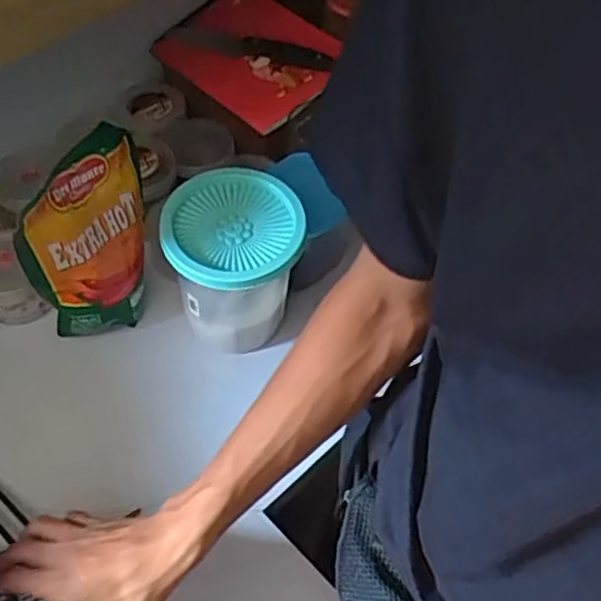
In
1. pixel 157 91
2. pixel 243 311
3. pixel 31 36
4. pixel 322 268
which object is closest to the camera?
pixel 31 36

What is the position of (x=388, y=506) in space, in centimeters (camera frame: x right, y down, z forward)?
(6.1, 14.5, 47.5)

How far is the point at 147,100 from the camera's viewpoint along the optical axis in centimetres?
86.3

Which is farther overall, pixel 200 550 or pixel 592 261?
pixel 200 550

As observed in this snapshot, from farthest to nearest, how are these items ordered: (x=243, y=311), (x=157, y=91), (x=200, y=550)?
(x=157, y=91), (x=243, y=311), (x=200, y=550)

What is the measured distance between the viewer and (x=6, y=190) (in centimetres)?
74.8

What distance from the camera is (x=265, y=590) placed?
1.912 ft

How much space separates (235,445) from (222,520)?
53mm

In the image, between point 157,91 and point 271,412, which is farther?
point 157,91

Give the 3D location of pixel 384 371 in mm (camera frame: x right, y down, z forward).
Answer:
(59, 52, 489)

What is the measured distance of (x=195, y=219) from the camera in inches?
25.06

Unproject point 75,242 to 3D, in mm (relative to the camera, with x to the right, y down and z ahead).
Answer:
(-203, -52, 594)

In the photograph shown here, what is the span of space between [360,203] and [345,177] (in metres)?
0.019

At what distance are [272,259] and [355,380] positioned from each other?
0.168 meters

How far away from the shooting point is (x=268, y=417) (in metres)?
0.480

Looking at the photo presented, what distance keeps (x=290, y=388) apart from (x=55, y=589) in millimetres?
225

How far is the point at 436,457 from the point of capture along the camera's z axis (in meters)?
0.464

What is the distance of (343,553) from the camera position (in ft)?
1.645

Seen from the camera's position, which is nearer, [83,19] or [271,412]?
[271,412]

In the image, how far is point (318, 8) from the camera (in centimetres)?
86.8

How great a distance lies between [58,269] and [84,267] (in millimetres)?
23

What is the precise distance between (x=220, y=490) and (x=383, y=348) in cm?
15.3

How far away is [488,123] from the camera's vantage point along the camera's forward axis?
0.938 feet
